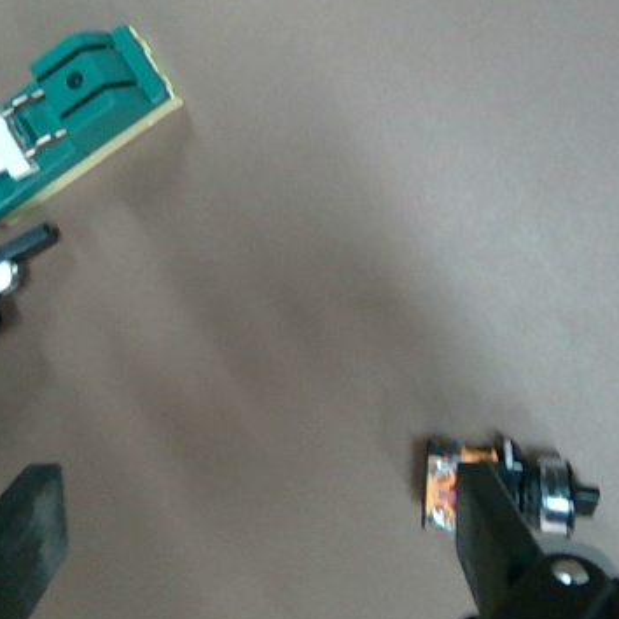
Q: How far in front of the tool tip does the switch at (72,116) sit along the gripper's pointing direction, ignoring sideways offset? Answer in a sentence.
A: The forward distance from the fingertips along the gripper's axis to the switch at (72,116) is 16.6 cm.
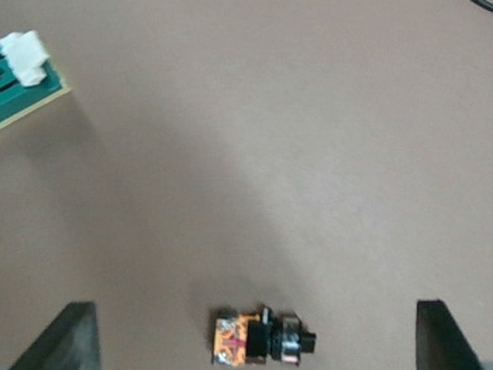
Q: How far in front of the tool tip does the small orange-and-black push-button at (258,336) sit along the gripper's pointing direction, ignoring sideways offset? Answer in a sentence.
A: The forward distance from the fingertips along the gripper's axis to the small orange-and-black push-button at (258,336) is 22.7 cm.
